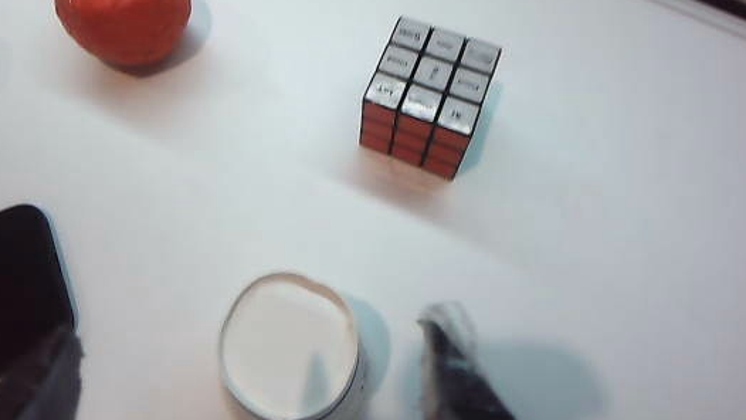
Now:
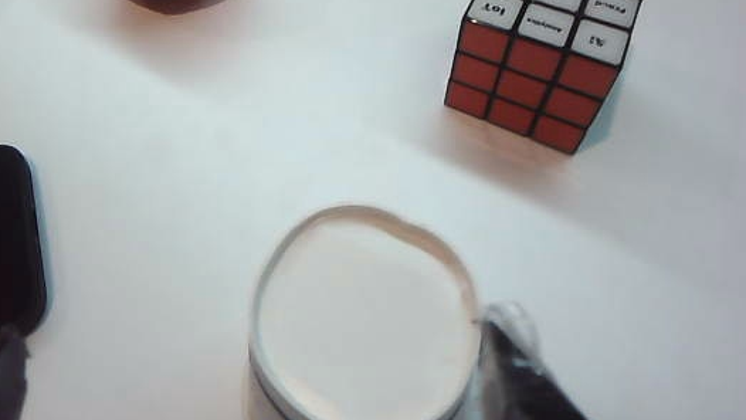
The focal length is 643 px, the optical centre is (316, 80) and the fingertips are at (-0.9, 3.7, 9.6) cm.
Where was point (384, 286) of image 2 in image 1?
[300, 325]
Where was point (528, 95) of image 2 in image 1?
[415, 145]
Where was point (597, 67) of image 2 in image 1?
[456, 134]
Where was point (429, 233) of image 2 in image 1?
[327, 287]
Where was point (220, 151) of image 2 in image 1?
[190, 196]
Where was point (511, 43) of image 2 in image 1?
[397, 117]
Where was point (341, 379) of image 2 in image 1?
[274, 386]
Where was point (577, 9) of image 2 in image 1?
[444, 88]
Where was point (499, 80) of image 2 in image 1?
[394, 136]
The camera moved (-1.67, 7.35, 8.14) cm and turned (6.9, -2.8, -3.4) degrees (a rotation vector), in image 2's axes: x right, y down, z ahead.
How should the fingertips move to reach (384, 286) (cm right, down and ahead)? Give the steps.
Match in image 1: (300, 325)
Lens distortion: small
Without the rotation = (300, 325) rotated by (-6.9, 2.8, 3.4) degrees = (314, 418)
Shift in y = 418 - 286 = 132 px
Pixels from centre = 418 - 80 = 338 px
Depth = (focal length * move down - pixels from centre * move ahead) / shift = (643 * 7.35 - 338 * 8.14) / 132 = (4726.05 - 2751.32) / 132 = 1974.73 / 132 = 15.0 cm
Right of the camera = (x - centre x) * depth / focal length = (384 - 316) * 15.0 / 643 = 1.6 cm
Down from the camera = (y - centre y) * depth / focal length = (286 - 80) * 15.0 / 643 = 4.8 cm
Offset = (right, down, depth) - fingertips = (1.6, 4.8, 15.0) - (-0.9, 3.7, 9.6) = (2.5, 1.1, 5.4) cm
Between the fingers? no
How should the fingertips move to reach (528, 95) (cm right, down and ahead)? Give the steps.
Match in image 1: (415, 145)
Lens distortion: small
Without the rotation = (415, 145) rotated by (-6.9, 2.8, 3.4) degrees = (443, 232)
Shift in y = 232 - 95 = 137 px
Pixels from centre = 232 - 80 = 152 px
Depth = (focal length * move down - pixels from centre * move ahead) / shift = (643 * 7.35 - 152 * 8.14) / 137 = (4726.05 - 1237.28) / 137 = 3488.77 / 137 = 25.5 cm
Right of the camera = (x - centre x) * depth / focal length = (528 - 316) * 25.5 / 643 = 8.4 cm
Down from the camera = (y - centre y) * depth / focal length = (95 - 80) * 25.5 / 643 = 0.6 cm
Offset = (right, down, depth) - fingertips = (8.4, 0.6, 25.5) - (-0.9, 3.7, 9.6) = (9.3, -3.1, 15.9) cm
Between the fingers? no
